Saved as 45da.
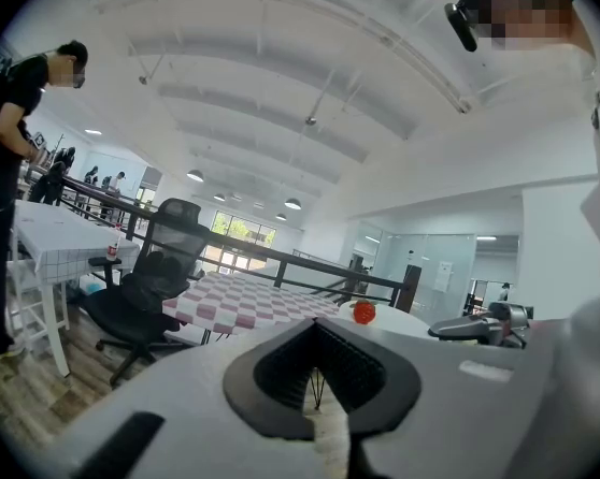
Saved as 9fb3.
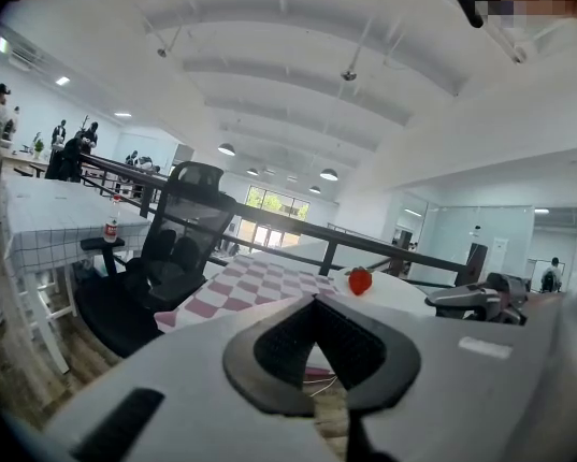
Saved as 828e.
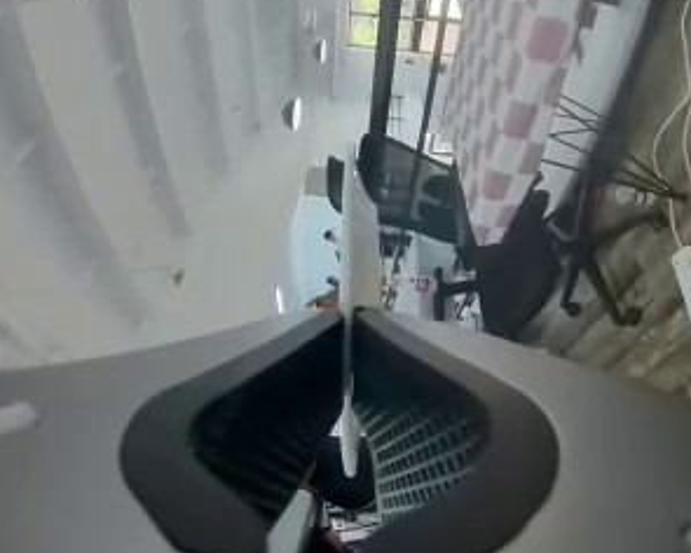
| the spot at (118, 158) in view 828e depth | 3.69 metres |
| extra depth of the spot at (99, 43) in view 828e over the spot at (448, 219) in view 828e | 1.15 metres |
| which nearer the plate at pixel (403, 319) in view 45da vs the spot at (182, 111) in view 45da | The plate at pixel (403, 319) in view 45da |
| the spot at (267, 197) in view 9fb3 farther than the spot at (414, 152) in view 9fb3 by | 4.19 metres |
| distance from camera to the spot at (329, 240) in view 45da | 5.32 metres |
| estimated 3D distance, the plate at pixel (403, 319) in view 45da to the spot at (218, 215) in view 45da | 7.71 metres |
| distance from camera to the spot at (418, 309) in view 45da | 3.47 metres |
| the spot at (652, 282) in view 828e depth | 1.18 metres |
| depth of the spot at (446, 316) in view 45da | 2.73 metres |
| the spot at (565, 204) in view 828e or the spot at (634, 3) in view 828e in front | The spot at (634, 3) in view 828e |
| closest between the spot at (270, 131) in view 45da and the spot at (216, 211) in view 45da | The spot at (270, 131) in view 45da |
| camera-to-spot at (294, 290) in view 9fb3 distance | 0.78 metres |
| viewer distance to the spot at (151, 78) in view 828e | 3.69 metres |
